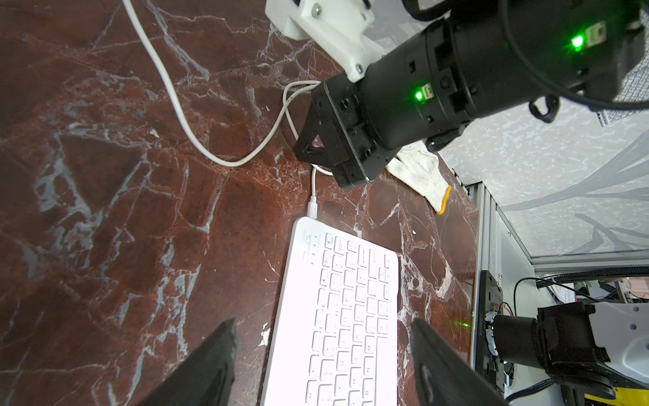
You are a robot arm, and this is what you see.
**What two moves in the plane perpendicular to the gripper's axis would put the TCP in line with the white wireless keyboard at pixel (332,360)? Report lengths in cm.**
0.9 centimeters to the right, 12.2 centimeters down

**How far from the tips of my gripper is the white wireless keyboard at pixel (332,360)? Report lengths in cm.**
13.6 centimeters

